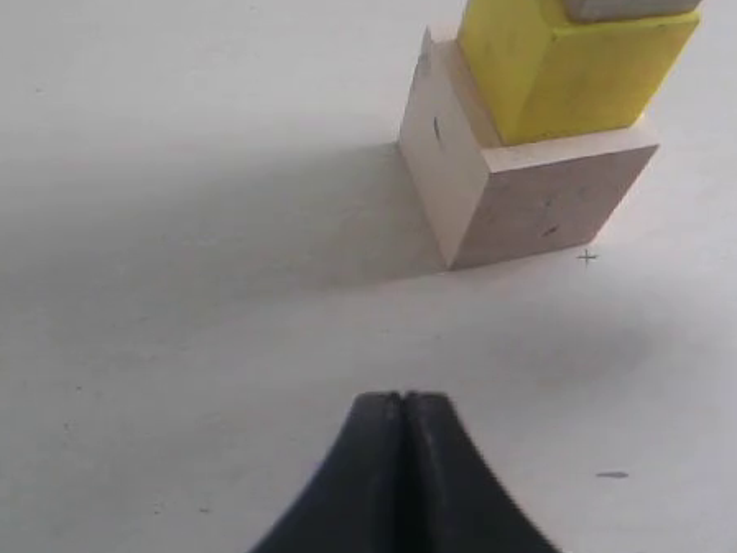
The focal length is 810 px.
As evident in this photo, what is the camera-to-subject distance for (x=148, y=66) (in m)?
0.413

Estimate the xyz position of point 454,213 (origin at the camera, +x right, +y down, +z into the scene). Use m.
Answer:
(0.038, -0.028, 0.355)

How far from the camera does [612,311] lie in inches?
14.93

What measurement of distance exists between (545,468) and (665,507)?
5.2 centimetres

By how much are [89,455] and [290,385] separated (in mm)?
79

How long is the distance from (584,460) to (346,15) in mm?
272

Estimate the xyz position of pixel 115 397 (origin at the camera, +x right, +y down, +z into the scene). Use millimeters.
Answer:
(-98, 47, 325)

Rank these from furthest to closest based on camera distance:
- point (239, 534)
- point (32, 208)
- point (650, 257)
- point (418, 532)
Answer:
point (650, 257) → point (32, 208) → point (239, 534) → point (418, 532)

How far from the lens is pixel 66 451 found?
312 mm

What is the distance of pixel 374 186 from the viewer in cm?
39.6

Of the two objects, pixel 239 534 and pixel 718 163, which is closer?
pixel 239 534

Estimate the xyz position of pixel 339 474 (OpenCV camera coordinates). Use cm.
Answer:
(-0.3, 2.2, 9.2)

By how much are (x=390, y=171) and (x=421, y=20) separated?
114 mm

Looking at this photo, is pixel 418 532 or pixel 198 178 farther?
pixel 198 178

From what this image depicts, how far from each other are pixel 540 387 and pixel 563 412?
0.014m

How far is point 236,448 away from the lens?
32.2 centimetres

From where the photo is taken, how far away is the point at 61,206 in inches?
14.37

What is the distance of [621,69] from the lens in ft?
0.972

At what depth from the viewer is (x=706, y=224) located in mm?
416

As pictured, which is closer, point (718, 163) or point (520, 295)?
point (520, 295)

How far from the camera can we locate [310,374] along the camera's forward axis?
0.342 meters

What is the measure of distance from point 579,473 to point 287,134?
0.690 ft

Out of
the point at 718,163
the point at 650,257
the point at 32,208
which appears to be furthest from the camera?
the point at 718,163
